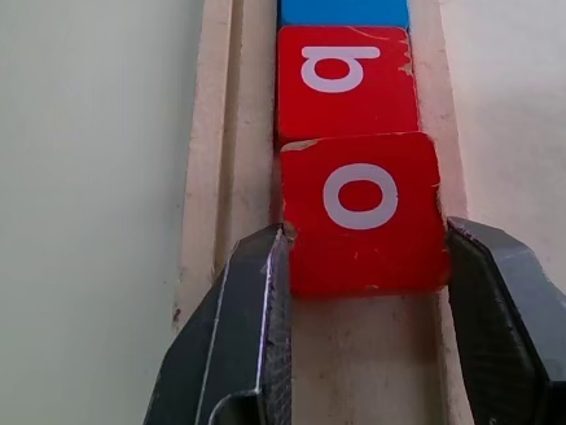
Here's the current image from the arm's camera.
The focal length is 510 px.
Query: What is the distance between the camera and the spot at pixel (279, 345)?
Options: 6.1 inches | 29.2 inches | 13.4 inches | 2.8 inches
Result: 2.8 inches
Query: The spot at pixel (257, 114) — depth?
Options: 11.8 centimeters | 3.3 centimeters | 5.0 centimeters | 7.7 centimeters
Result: 11.8 centimeters
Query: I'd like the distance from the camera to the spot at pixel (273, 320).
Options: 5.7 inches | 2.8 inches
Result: 2.8 inches
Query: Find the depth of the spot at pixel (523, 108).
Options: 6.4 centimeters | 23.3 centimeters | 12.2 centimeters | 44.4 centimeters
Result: 12.2 centimeters
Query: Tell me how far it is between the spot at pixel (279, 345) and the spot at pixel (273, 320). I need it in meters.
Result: 0.003 meters
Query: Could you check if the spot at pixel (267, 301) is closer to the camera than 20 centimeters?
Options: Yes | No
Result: Yes
